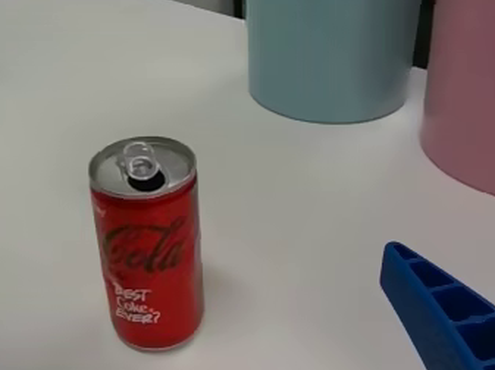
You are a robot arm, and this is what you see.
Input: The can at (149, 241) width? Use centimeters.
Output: 5 centimeters
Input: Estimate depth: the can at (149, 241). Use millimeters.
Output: I'd say 264 millimeters.
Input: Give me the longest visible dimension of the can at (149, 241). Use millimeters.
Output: My estimate is 110 millimeters.
